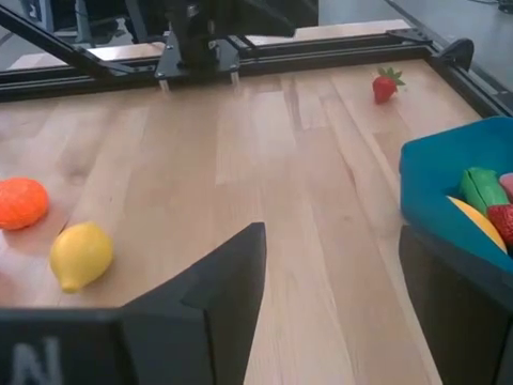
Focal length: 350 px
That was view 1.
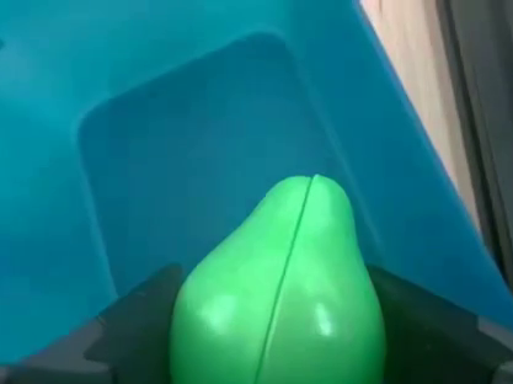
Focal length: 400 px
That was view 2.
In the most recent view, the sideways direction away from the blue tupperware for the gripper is right.
